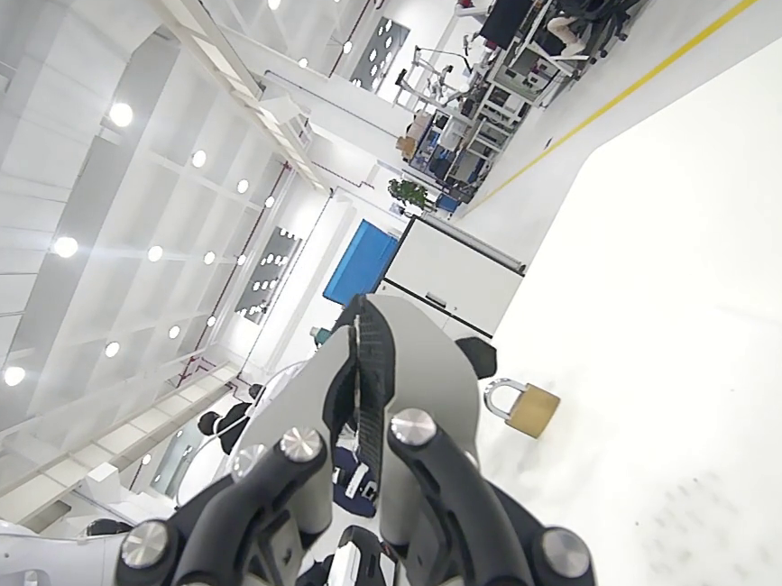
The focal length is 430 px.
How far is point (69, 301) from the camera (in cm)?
439.1
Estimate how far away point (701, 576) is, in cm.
19.0
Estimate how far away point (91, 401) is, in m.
5.44
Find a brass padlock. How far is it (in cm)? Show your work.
Pixel: (533, 407)
Opposite edges: (507, 424), (527, 384)
Size in the image = √((527 - 507)² + (424 - 384)²) = 45 px
True size ≈ 4.1 cm
Distance = focal length · true size / size in the image = 430 · 4.1 / 45 = 39.2 cm
